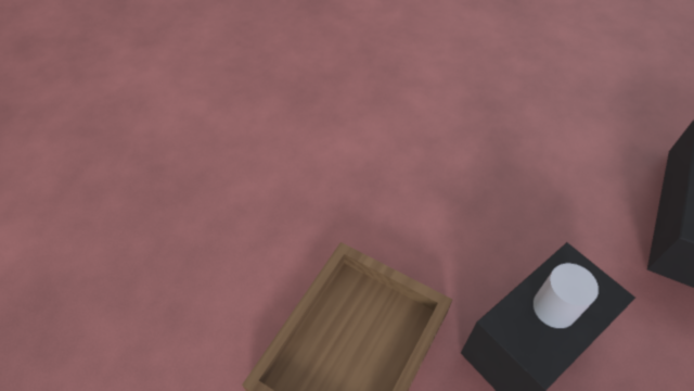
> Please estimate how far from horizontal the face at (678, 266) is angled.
90 deg
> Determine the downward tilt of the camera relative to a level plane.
54 deg
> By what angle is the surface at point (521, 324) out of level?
0 deg
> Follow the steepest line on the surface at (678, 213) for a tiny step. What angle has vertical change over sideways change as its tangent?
89 deg
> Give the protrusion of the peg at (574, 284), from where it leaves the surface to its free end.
2.7 centimetres
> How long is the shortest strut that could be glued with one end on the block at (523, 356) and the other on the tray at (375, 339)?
1.6 centimetres
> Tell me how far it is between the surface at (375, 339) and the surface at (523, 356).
8.3 centimetres
